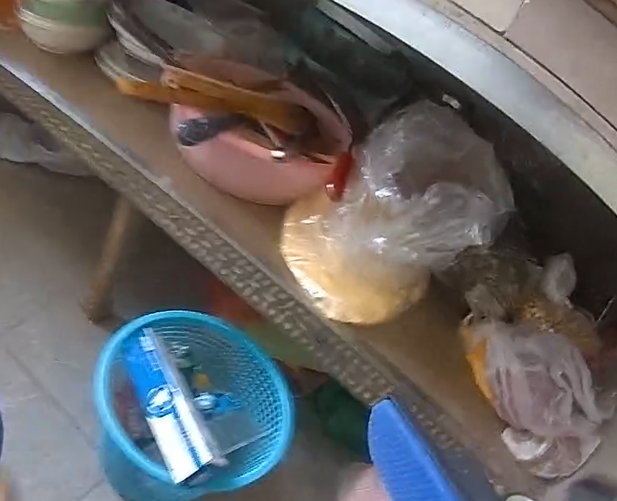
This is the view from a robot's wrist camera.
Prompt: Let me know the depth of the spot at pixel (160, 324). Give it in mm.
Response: 622 mm

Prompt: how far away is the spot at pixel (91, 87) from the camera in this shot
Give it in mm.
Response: 676 mm

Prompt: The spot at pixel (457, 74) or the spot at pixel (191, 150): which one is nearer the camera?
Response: the spot at pixel (457, 74)

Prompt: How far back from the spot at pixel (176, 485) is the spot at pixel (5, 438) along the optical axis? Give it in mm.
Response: 118 mm

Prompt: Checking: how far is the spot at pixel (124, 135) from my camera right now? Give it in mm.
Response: 625 mm

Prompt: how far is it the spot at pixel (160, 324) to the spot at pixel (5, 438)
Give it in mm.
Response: 295 mm

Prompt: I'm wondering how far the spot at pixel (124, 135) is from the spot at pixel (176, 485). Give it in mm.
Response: 449 mm

